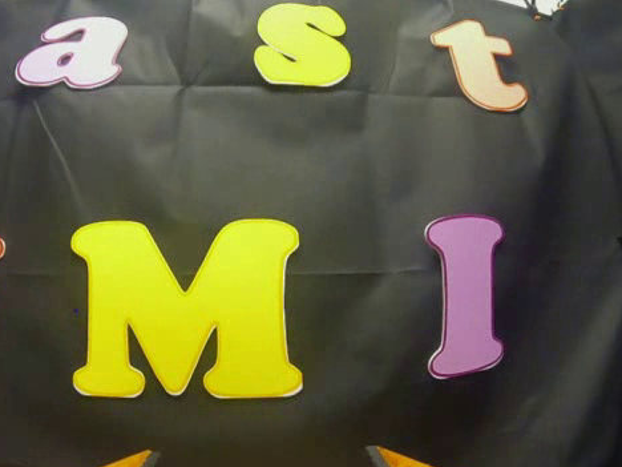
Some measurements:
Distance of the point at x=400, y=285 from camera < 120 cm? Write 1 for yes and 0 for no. 1
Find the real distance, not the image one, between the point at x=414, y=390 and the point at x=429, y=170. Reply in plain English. The point at x=414, y=390 and the point at x=429, y=170 are 44.2 cm apart.
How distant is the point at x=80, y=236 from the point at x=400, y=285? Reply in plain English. From the point at x=400, y=285 to the point at x=80, y=236 it is 53.0 cm.
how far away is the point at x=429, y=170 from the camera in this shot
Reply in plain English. The scene depth at the point at x=429, y=170 is 76.7 cm.
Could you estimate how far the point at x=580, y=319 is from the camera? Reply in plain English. The photo places the point at x=580, y=319 at a depth of 72.2 cm.
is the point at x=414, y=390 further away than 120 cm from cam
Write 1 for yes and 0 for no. 0
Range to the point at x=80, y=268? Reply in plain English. The estimated depth of the point at x=80, y=268 from the camera is 60.4 cm.
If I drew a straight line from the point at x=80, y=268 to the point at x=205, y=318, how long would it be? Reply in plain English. Measured in 3D, the distance from the point at x=80, y=268 to the point at x=205, y=318 is 22.5 cm.
